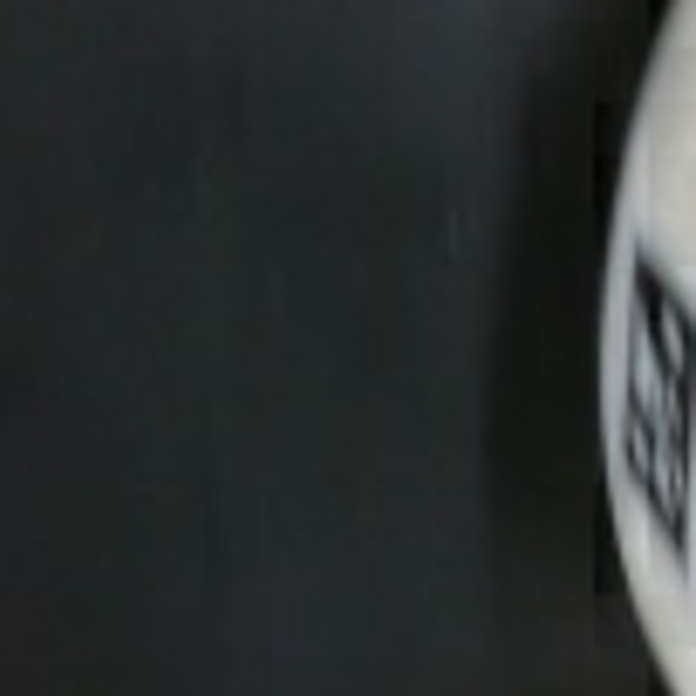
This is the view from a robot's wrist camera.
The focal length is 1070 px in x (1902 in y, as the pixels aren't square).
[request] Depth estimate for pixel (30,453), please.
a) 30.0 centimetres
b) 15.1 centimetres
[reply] b
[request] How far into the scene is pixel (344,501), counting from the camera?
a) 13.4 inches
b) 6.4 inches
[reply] b
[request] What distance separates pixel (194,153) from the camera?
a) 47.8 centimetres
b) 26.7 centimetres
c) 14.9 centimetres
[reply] c
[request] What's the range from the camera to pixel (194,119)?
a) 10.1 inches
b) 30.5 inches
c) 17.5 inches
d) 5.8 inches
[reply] d
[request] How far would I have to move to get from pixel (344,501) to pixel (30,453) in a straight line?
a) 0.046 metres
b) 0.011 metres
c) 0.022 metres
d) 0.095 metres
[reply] a
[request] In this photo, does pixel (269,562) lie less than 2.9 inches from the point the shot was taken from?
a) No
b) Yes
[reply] a
